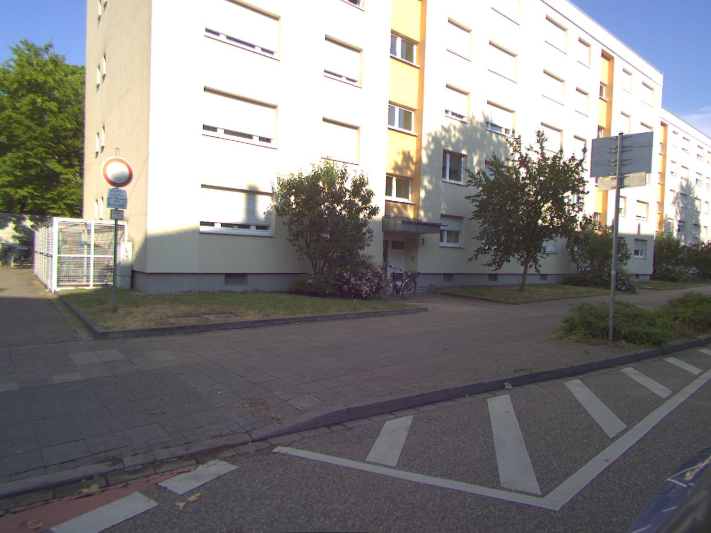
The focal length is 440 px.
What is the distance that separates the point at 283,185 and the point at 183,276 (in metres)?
3.88

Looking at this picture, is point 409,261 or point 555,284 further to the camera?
point 555,284

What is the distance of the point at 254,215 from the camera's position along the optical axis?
13.9 m

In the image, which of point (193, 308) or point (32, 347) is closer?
point (32, 347)

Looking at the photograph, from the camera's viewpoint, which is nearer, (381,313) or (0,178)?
(381,313)

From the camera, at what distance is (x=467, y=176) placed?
67.3 feet

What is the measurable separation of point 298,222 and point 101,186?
8902mm

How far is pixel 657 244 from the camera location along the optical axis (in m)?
35.8

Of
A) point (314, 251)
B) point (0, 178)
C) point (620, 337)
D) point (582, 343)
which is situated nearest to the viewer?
point (582, 343)

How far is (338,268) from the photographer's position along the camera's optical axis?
12.9 m

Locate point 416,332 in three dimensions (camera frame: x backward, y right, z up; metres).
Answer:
(-8.60, 1.16, -1.22)

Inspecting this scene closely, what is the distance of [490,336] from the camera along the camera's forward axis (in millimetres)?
8512

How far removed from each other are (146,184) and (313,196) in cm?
464

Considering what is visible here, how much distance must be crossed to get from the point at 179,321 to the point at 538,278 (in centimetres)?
2154

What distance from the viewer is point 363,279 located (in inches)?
508

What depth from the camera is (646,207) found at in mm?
34606

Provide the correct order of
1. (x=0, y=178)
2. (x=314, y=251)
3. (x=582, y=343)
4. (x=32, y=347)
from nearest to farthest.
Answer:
(x=32, y=347)
(x=582, y=343)
(x=314, y=251)
(x=0, y=178)

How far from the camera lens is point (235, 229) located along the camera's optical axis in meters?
13.5

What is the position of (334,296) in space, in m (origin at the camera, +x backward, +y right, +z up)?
(-13.28, -0.64, -0.87)

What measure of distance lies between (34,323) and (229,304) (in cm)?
382

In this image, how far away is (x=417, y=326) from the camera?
939 centimetres

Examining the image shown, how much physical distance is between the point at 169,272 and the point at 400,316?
21.5ft

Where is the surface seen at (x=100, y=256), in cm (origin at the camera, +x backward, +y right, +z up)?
(-1306, -783, 28)
